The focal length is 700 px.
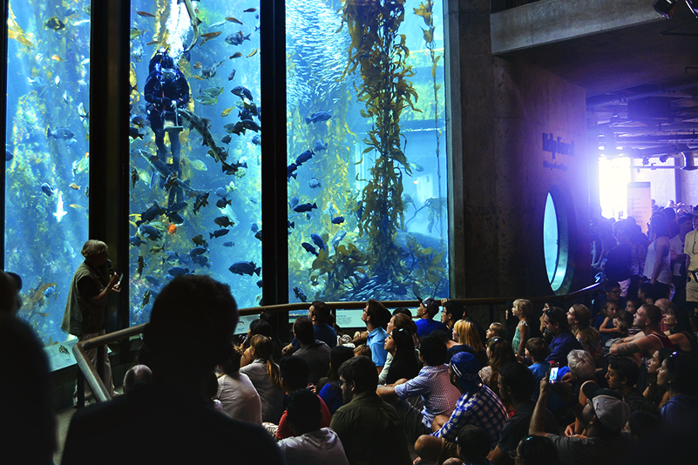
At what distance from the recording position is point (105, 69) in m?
7.67

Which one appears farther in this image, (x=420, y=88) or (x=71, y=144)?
(x=420, y=88)

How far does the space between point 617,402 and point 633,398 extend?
0.45 m

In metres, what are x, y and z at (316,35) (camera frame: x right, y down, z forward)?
(-0.44, -2.69, 9.40)

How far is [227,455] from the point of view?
1480 mm

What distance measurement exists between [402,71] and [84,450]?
878 cm

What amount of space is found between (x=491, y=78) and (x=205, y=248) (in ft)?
14.7

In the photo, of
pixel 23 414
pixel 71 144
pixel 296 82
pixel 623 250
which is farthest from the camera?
pixel 623 250

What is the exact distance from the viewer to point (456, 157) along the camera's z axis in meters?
9.59

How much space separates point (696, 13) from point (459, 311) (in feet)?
14.2

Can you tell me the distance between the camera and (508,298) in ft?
29.1

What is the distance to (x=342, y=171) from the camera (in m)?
9.53

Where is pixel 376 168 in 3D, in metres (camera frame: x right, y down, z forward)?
(0.39, -0.89, 9.67)

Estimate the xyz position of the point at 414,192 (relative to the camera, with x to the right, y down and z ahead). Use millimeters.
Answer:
(918, -570, 9718)

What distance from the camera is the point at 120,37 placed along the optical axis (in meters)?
7.89

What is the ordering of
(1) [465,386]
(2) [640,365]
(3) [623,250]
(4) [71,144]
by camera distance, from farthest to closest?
(3) [623,250]
(4) [71,144]
(2) [640,365]
(1) [465,386]

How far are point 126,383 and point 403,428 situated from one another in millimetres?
1622

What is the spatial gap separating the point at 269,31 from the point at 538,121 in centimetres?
414

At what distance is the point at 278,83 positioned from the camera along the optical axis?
9.22 m

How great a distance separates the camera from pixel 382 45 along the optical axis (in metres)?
9.68

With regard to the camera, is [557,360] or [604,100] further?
[604,100]

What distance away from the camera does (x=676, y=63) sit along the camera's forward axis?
10.7 m

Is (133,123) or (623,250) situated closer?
(133,123)
